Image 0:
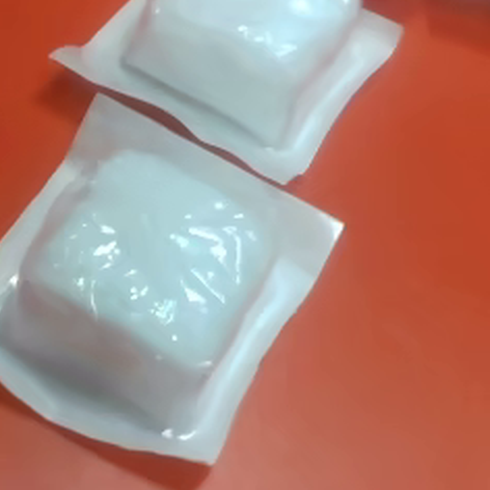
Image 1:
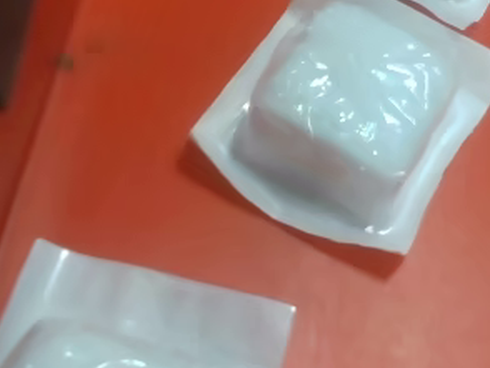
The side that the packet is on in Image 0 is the left.
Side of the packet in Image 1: right.
